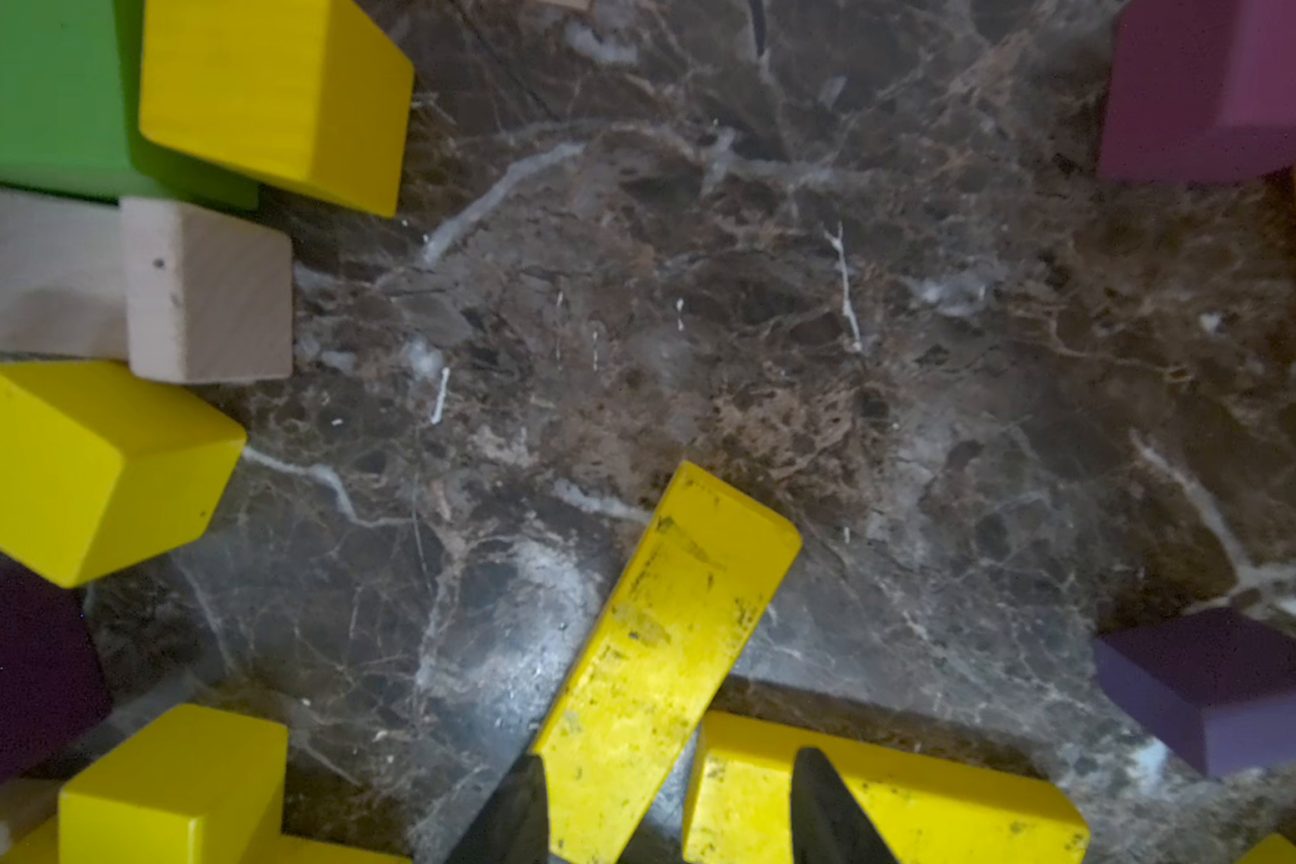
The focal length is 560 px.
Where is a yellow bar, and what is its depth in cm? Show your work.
Position in the image: (718, 547)
Opposite edges: (589, 640), (706, 706)
Size in pixels = sqrt((706 - 589)**2 + (706 - 640)**2) = 134 px
Real size ~ 3.0 cm
Distance = focal length * real size / size in pixels = 560 * 3.0 / 134 = 12.5 cm
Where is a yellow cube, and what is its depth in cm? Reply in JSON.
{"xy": [278, 82], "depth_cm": 9.1}
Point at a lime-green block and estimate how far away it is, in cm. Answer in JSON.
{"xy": [7, 54], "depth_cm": 9.1}
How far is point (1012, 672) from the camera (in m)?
0.14
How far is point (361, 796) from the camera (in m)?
0.15
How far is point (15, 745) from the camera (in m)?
0.12
